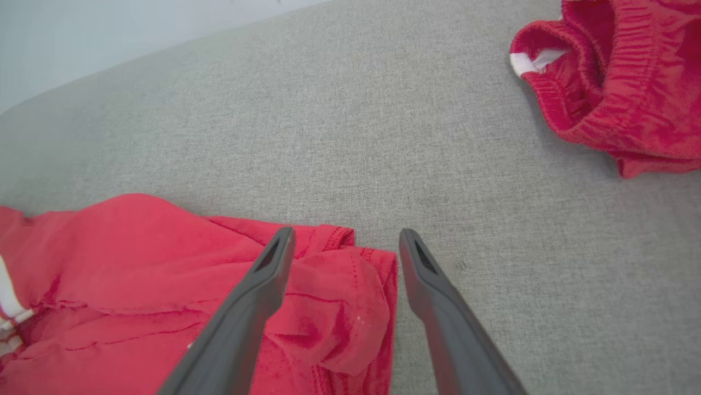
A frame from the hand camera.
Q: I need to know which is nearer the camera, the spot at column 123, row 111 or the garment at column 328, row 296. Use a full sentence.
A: Of the garment at column 328, row 296 and the spot at column 123, row 111, the one nearer the lens is the garment at column 328, row 296.
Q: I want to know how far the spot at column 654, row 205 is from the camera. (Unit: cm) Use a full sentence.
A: The spot at column 654, row 205 sits 13.9 centimetres from the camera.
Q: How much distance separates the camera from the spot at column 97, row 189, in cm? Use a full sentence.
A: The distance from the camera to the spot at column 97, row 189 is 25.2 centimetres.
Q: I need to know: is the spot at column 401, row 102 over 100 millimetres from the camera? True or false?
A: True
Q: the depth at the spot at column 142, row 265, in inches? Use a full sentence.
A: The camera sees the spot at column 142, row 265 at a depth of 7.0 inches.
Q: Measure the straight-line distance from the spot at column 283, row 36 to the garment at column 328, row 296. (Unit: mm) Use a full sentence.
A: A string stretched from the spot at column 283, row 36 to the garment at column 328, row 296 would measure 275 millimetres.
